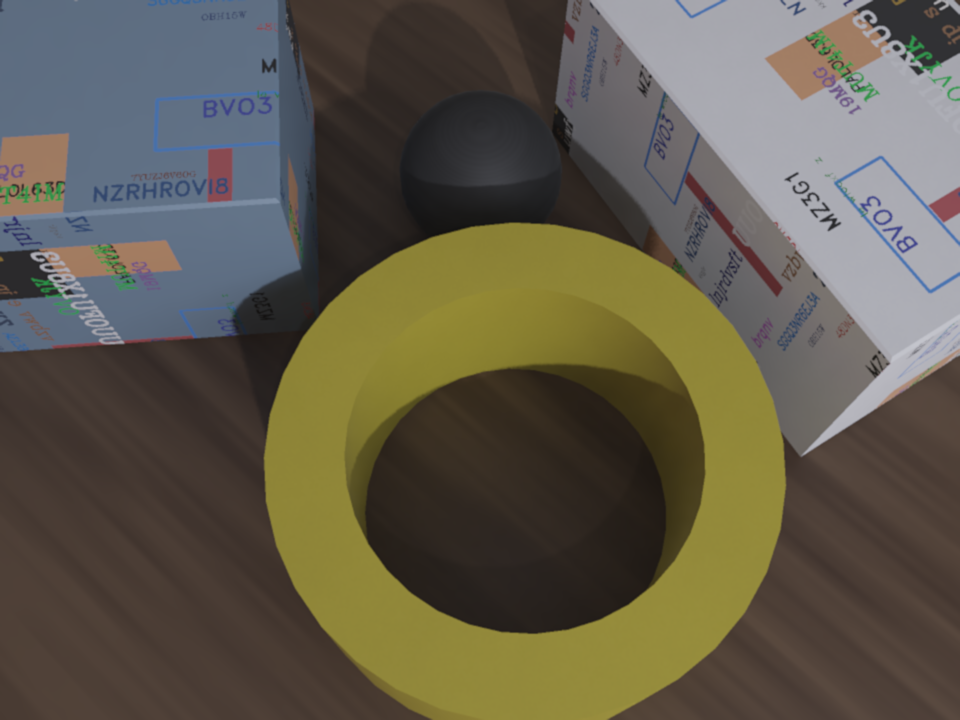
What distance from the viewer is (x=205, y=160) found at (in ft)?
0.749

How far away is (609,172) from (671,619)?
12.9 centimetres

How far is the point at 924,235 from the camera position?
0.739 feet

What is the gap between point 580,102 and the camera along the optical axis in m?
0.282

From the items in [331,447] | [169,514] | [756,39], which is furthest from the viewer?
[169,514]

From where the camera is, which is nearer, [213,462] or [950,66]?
[950,66]

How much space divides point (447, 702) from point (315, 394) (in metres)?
0.070

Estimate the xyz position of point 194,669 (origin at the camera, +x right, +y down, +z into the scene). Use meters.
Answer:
(-0.068, 0.074, 0.252)

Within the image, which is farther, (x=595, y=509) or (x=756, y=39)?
(x=595, y=509)

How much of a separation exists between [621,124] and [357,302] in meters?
0.084

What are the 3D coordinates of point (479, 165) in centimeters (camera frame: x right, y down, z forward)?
(0.0, -4.8, 25.9)

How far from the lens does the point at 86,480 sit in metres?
0.270

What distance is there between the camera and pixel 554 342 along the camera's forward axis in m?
0.263

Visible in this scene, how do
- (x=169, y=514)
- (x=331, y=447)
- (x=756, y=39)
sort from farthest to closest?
1. (x=169, y=514)
2. (x=756, y=39)
3. (x=331, y=447)

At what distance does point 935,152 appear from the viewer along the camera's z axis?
23.3 centimetres

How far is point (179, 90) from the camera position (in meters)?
0.235

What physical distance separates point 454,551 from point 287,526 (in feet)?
0.193

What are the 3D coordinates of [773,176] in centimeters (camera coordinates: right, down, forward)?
(6.4, -4.0, 23.0)

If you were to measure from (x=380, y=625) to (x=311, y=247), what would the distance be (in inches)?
4.34

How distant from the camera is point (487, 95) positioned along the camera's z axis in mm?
269

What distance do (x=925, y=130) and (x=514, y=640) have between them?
0.143 meters

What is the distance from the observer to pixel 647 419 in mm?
264
